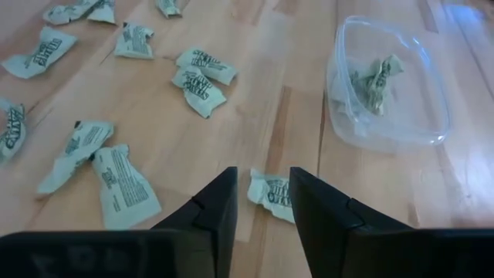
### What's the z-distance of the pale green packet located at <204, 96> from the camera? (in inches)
8.5 inches

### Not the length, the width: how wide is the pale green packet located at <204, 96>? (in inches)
1.0 inches

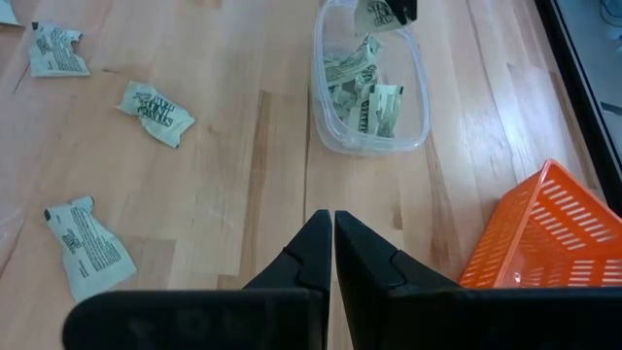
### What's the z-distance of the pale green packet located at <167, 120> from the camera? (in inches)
9.1 inches

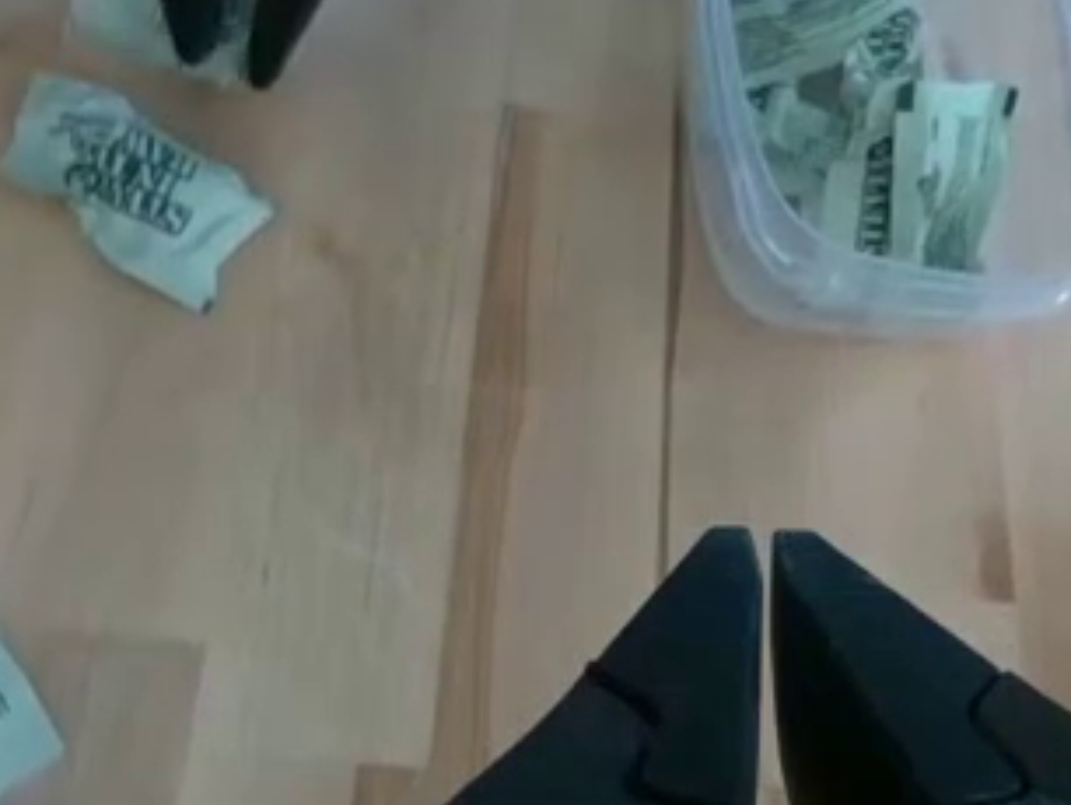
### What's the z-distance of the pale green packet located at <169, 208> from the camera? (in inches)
9.1 inches

